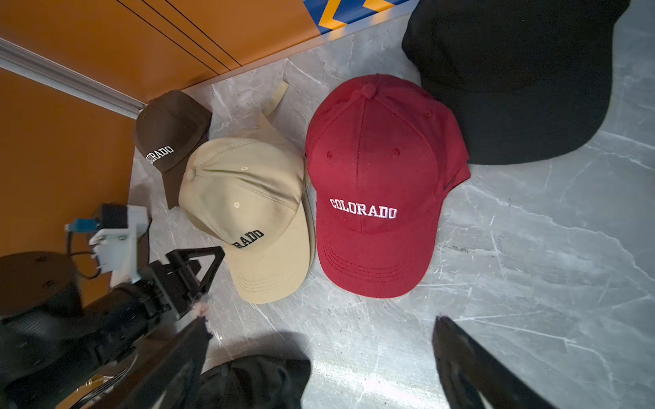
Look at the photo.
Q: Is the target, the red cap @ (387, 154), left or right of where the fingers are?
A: right
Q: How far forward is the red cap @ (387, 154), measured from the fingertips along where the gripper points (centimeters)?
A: 15.8
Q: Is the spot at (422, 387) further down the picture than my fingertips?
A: yes
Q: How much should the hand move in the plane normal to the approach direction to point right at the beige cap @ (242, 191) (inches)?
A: left: 4.3 and down: 1.7
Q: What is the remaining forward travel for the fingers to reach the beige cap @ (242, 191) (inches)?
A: 8.8
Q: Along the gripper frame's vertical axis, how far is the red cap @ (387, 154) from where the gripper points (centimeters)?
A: up: 2.5
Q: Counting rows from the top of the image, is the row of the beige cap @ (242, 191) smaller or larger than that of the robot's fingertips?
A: smaller
